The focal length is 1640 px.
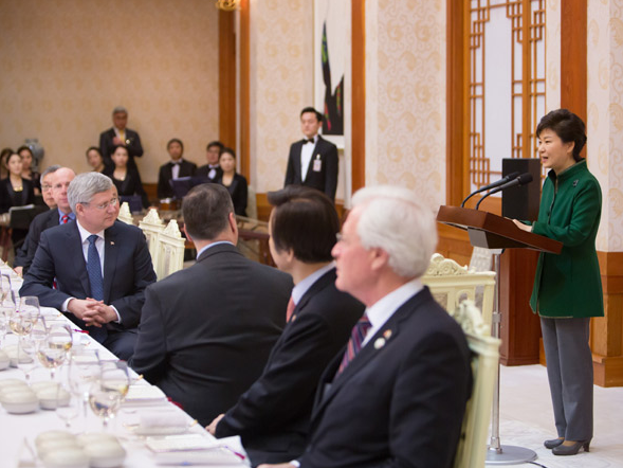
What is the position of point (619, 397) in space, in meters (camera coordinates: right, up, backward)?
(1.84, -0.98, -9.80)

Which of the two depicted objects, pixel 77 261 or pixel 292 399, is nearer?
pixel 292 399

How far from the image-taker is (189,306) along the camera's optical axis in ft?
17.2

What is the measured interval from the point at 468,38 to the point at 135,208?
23.4ft

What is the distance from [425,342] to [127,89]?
76.1 ft

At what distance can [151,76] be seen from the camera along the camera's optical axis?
26554mm

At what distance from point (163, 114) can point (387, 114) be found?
13123 millimetres

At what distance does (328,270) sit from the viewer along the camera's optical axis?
4.65 m

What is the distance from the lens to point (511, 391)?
1020 centimetres

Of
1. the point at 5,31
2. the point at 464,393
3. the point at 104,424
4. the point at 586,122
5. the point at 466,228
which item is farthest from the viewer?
the point at 5,31

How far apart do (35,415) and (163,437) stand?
496 millimetres

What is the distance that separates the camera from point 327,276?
182 inches

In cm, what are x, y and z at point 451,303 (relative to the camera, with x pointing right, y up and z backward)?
(56, -28, -659)

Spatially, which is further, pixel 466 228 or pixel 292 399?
pixel 466 228

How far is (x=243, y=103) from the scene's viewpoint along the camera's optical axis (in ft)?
73.8

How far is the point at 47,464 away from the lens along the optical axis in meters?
3.56

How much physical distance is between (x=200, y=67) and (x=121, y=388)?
2317cm

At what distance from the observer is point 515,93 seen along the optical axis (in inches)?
479

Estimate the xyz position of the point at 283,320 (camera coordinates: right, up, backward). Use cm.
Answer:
(-9, -29, -546)

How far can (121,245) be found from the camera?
321 inches

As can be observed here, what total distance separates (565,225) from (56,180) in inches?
143

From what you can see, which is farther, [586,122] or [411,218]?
[586,122]

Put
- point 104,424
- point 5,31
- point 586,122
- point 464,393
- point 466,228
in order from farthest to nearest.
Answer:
point 5,31 > point 586,122 > point 466,228 > point 104,424 > point 464,393
